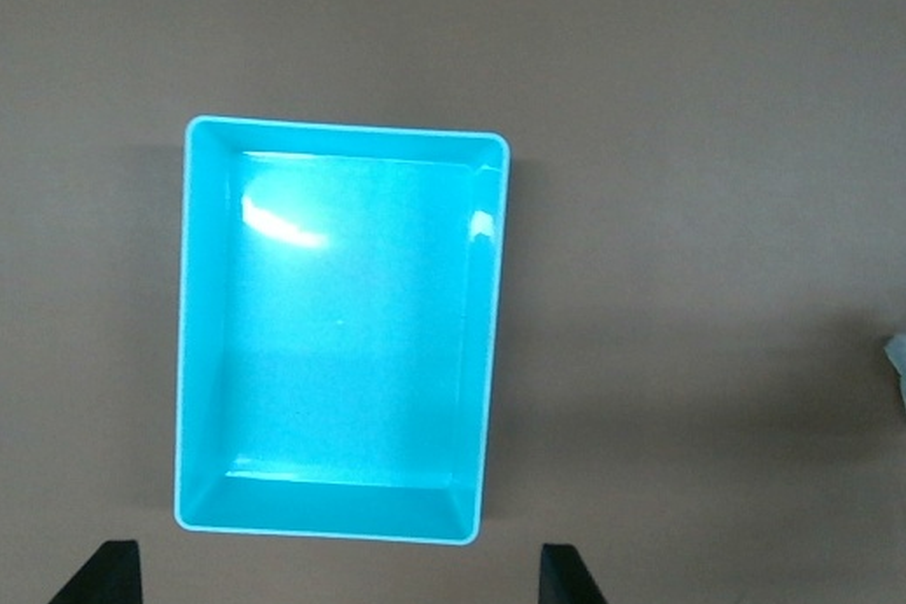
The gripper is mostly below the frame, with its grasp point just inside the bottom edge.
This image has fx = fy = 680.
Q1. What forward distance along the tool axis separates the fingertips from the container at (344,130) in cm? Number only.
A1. 35.3

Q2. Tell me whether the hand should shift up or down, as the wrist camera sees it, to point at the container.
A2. up

